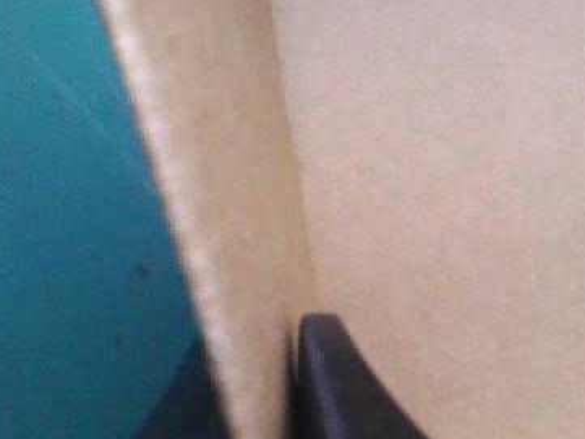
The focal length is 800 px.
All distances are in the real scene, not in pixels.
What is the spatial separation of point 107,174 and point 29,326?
4.8cm

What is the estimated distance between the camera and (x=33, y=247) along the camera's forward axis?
0.23 meters

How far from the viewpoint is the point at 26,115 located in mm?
231

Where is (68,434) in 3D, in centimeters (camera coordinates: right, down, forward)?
(-6.2, 6.0, 22.6)

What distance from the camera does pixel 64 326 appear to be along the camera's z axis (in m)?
0.23

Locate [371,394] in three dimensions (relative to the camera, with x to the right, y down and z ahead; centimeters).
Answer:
(0.9, 2.0, 9.4)

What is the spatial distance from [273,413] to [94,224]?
0.13 m

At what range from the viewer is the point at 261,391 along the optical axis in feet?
0.34

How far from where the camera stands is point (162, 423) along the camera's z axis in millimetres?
88

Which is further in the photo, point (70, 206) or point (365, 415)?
point (70, 206)

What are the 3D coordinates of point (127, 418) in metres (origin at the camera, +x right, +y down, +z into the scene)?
(-0.046, 0.055, 0.225)

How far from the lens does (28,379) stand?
227 mm

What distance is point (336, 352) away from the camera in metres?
0.10

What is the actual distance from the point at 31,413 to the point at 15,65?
100mm

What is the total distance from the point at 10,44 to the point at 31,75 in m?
0.01

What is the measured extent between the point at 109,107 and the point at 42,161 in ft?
0.08

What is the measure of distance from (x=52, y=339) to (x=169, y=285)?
3.6 centimetres

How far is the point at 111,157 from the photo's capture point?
22.8cm

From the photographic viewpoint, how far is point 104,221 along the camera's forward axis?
227 millimetres
